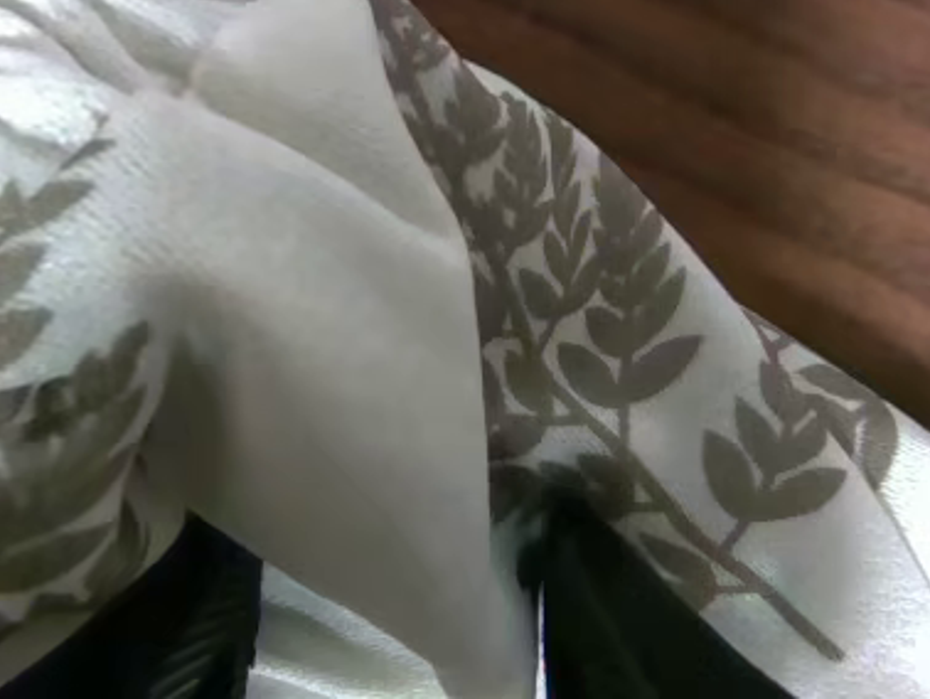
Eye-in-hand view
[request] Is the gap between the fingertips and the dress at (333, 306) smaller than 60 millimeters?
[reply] Yes
